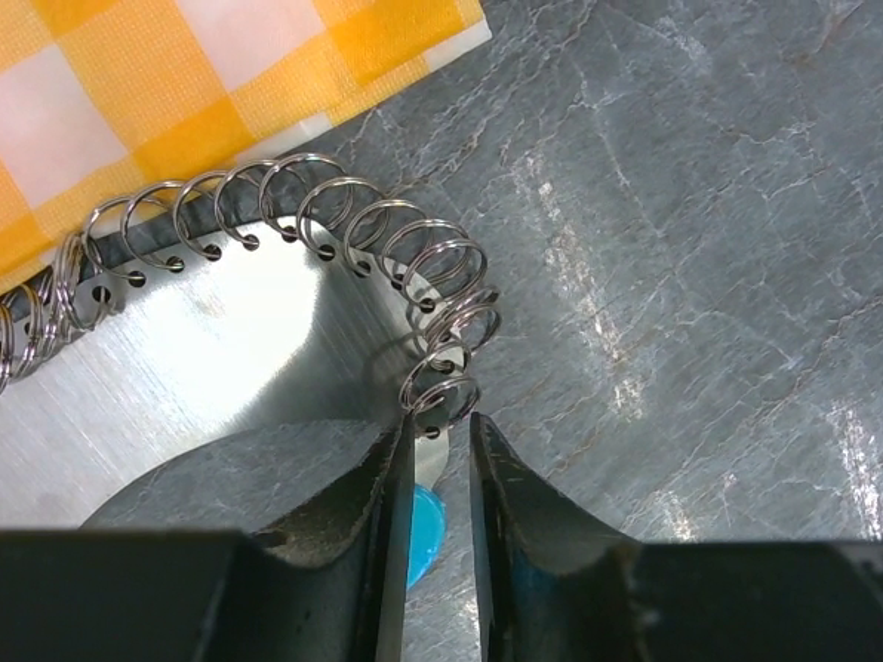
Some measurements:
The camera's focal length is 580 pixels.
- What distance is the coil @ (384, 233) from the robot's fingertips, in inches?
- 2.0 in
